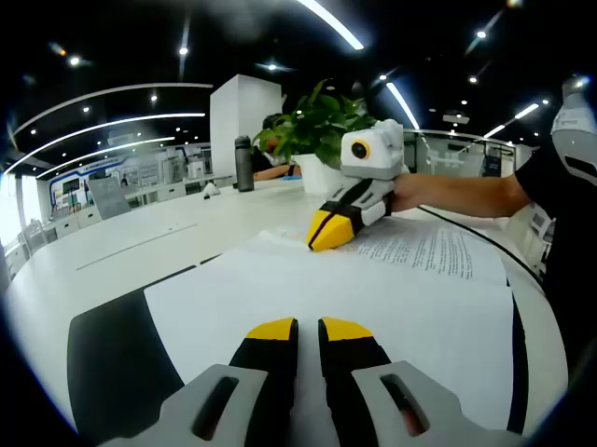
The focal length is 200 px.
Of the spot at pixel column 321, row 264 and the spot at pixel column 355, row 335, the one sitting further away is the spot at pixel column 321, row 264.
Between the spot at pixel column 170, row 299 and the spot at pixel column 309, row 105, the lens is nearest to the spot at pixel column 170, row 299.
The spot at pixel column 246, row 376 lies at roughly 5.2 cm from the camera.
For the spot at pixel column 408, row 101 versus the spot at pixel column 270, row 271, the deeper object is the spot at pixel column 408, row 101.
